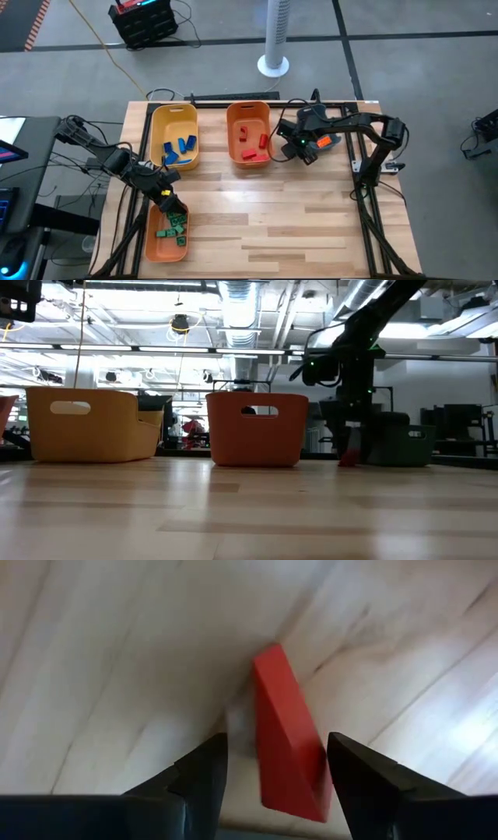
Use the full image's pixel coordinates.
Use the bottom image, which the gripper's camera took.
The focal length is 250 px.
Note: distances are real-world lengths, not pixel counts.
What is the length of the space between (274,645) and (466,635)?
8.9cm

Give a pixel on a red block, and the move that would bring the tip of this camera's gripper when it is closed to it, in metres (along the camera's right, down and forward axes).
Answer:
(286, 735), offset (0.003, -0.006, -0.012)

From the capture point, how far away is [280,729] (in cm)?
9.8

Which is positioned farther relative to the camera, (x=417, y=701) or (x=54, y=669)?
(x=417, y=701)

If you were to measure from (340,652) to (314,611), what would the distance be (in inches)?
0.85

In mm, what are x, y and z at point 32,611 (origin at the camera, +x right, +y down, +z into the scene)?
(-77, -32, 87)

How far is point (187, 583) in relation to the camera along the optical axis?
9.1 centimetres

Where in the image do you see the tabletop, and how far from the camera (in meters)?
[100, 652], 0.095 meters

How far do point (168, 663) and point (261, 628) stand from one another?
1.57 inches

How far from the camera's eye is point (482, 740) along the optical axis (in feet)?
0.452

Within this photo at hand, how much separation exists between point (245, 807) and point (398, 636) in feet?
0.363

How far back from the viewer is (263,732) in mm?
107

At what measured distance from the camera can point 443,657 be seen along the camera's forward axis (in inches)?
4.55

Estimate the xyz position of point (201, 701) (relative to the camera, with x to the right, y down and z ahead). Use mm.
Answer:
(-21, 0, 108)

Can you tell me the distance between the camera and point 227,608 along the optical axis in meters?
0.096

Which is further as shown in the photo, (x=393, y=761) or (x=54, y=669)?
(x=54, y=669)

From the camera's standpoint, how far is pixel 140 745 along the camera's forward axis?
0.367 feet

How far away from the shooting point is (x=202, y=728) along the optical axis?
11.3 cm

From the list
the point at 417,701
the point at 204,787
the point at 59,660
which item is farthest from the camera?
the point at 417,701
